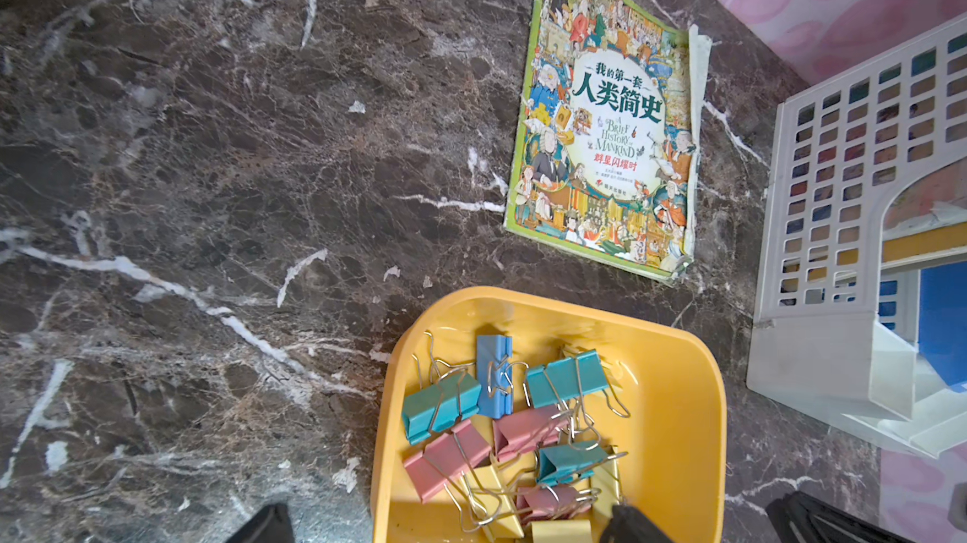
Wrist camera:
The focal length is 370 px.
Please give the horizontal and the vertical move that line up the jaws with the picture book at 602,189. right 12.8 centimetres and up 3.7 centimetres
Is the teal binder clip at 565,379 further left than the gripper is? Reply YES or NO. NO
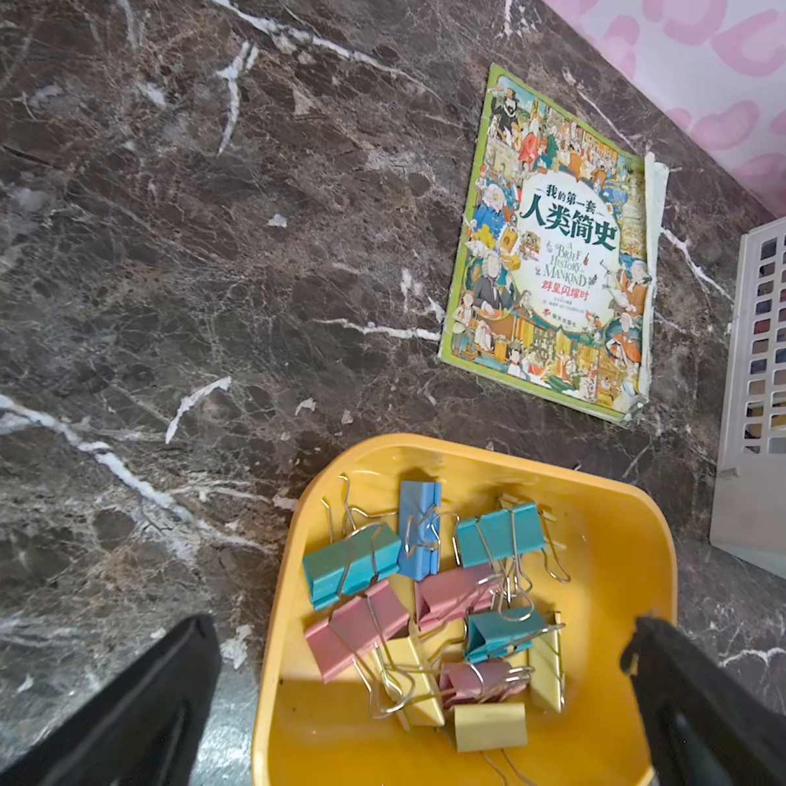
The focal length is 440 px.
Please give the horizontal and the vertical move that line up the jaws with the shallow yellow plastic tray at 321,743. left 5.1 centimetres and down 16.3 centimetres
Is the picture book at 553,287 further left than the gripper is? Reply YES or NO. NO
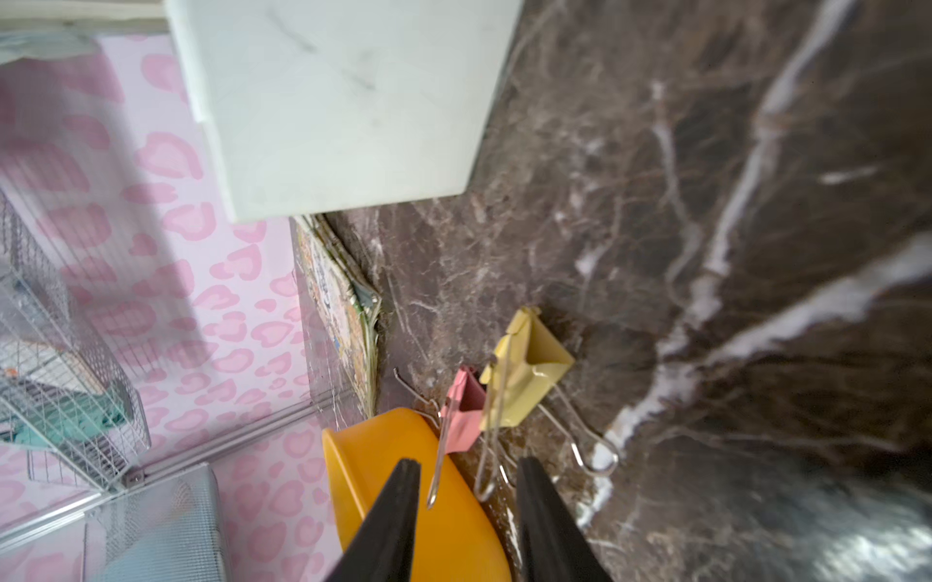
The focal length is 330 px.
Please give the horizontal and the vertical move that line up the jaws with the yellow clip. right 2.7 centimetres and up 1.6 centimetres
